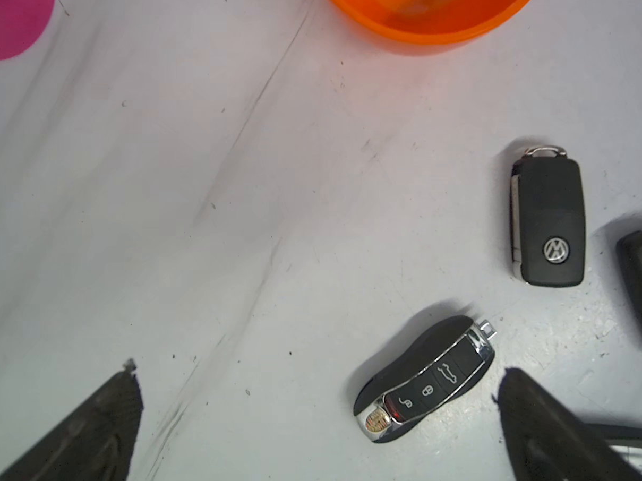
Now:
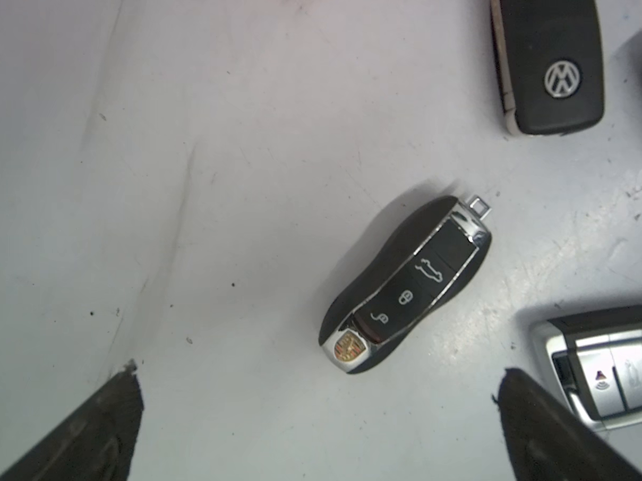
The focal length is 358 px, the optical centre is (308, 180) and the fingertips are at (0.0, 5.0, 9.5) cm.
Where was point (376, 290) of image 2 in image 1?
[406, 381]
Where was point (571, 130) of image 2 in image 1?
[559, 286]
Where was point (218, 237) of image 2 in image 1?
[285, 314]
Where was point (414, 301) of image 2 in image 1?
[433, 394]
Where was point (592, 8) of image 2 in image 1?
[581, 203]
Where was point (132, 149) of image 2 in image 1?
[230, 234]
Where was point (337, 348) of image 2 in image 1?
[368, 420]
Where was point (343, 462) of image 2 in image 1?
out of view
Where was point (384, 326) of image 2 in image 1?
[407, 409]
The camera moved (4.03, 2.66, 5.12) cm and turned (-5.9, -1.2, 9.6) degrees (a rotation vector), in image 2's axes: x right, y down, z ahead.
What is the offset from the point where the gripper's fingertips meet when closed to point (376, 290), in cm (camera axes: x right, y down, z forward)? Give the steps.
In image 1: (406, 381)
Lens distortion: small
Corrected for the turn = (406, 381) rotated by (5.9, 1.2, -9.6) degrees = (437, 318)
Shift in x = 437 - 376 = 61 px
Pixels from centre = 437 - 308 = 129 px
Depth = (focal length · move right - pixels from centre · move ahead) / shift = (358 · 4.03 - 129 · 5.12) / 61 = (1442.74 - 660.48) / 61 = 782.26 / 61 = 12.8 cm
Right of the camera ≈ 2.4 cm
Down from the camera ≈ 3.7 cm
Offset = (right, down, depth) - fingertips = (2.4, 3.7, 12.8) - (0.0, 5.0, 9.5) = (2.4, -1.3, 3.3) cm
Between the fingers? no
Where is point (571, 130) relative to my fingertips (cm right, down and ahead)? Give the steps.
In image 1: (559, 286)
Lens distortion: small, but non-square pixels can throw off triangulation
Depth ≈ 12.9 cm
Right of the camera = (x - centre x) · depth / focal length = (571 - 308) · 12.9 / 358 = 9.5 cm
Down from the camera = (y - centre y) · depth / focal length = (130 - 180) · 12.9 / 358 = -1.8 cm
Offset = (right, down, depth) - fingertips = (9.5, -1.8, 12.9) - (0.0, 5.0, 9.5) = (9.5, -6.8, 3.4) cm
Between the fingers? no
